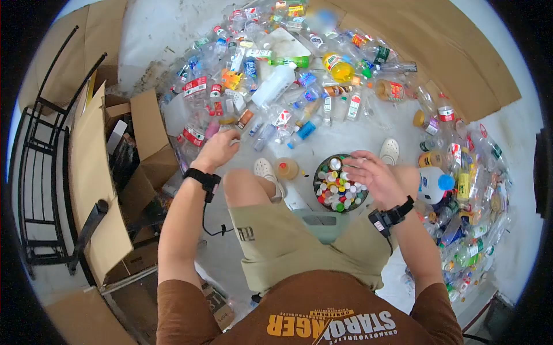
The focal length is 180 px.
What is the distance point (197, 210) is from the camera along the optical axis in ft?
1.013

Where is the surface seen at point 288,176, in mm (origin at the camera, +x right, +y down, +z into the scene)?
(43, 17, 799)

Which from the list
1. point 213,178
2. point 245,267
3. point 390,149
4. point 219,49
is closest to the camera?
point 213,178

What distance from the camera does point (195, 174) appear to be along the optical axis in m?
0.333

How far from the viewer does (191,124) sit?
3.101 ft

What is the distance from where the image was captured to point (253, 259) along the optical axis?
0.438 m

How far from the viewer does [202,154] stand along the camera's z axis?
36.2cm

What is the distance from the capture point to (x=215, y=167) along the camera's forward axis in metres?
0.367

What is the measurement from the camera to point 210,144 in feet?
1.248

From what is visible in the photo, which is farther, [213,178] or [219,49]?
[219,49]

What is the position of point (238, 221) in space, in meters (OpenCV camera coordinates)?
(-0.107, 0.131, 0.457)

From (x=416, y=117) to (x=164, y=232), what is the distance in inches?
43.82

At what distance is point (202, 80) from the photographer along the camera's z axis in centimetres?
87.6

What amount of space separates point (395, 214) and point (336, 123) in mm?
625

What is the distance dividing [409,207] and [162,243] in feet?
1.592

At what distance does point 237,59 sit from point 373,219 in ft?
3.258

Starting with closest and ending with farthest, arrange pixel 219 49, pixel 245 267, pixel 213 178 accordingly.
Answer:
pixel 213 178
pixel 245 267
pixel 219 49

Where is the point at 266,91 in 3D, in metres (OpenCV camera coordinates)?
(-0.062, -0.408, 0.828)

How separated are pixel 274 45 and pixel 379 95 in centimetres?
65.2

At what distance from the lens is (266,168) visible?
88.0cm

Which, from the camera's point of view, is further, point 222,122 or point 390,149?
point 222,122

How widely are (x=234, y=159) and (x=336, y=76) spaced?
2.293ft

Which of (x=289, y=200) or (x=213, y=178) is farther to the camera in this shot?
(x=289, y=200)
